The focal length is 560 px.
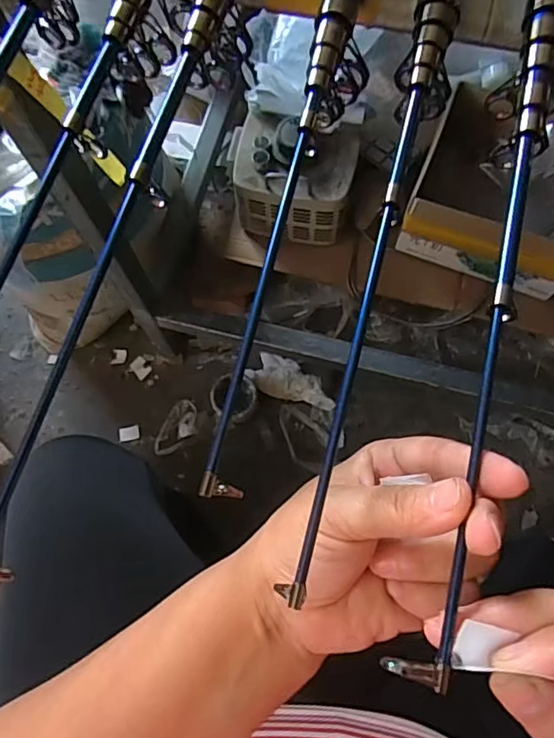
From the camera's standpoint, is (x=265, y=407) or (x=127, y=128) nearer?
(x=127, y=128)

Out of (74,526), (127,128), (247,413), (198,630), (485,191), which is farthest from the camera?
(247,413)

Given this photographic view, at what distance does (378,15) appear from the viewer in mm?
268

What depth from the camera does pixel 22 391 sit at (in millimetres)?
1049

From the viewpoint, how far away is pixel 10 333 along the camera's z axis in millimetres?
1084

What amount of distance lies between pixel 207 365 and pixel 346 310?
0.923 ft

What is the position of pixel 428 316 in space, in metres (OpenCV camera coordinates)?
(0.284, -0.099, 1.049)

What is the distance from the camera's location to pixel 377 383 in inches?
39.52

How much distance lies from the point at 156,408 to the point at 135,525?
1.691ft

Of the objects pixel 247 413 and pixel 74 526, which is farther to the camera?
pixel 247 413

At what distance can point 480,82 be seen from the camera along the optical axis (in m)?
0.879

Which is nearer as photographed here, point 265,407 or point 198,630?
point 198,630

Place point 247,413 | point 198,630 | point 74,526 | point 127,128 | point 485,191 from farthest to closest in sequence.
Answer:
point 247,413, point 485,191, point 127,128, point 74,526, point 198,630

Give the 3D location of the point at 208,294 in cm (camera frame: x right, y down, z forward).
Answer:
(-12.4, -13.4, 100.8)

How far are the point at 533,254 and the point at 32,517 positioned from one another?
30.82 inches

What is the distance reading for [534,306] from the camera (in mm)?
1019

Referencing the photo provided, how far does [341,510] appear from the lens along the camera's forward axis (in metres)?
0.206

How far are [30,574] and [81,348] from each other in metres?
0.659

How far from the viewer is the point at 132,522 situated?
0.534 m

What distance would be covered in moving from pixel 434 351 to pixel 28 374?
0.771m

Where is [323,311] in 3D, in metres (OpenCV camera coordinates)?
(0.088, -0.109, 1.060)

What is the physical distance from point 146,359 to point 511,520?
71.7 cm

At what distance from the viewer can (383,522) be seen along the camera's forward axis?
0.198 meters
